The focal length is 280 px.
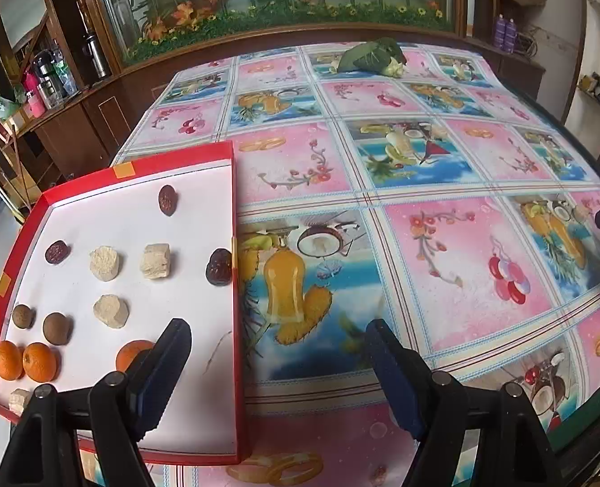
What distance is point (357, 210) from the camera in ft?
0.742

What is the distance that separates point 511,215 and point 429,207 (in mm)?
94

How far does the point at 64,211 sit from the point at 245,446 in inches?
12.75

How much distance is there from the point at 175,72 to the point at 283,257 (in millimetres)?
1331

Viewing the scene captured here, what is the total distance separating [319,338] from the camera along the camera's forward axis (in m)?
0.163

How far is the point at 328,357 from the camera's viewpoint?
0.507 feet

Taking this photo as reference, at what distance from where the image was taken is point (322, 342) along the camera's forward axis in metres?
0.161

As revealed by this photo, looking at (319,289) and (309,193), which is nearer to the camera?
(319,289)

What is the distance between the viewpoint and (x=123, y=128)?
118.0 centimetres

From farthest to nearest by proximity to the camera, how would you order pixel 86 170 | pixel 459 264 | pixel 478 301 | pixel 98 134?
1. pixel 86 170
2. pixel 98 134
3. pixel 459 264
4. pixel 478 301

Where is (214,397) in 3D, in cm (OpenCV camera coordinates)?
(-4.9, 9.1, 13.9)

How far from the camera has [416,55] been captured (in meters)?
0.473

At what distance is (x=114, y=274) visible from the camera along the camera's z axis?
0.601 feet

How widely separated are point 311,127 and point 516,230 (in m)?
0.253

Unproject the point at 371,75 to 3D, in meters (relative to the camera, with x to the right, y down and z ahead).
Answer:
(0.138, -0.312, 0.435)

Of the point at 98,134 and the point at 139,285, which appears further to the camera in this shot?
the point at 98,134

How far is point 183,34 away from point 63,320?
1384mm

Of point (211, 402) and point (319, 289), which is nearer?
point (211, 402)

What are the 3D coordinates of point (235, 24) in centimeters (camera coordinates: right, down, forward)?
(-27.8, -104.0, 97.8)

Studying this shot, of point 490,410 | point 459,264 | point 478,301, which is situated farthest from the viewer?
point 459,264

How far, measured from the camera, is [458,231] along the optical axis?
0.670ft

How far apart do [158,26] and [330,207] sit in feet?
4.621

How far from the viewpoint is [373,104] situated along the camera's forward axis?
0.349m
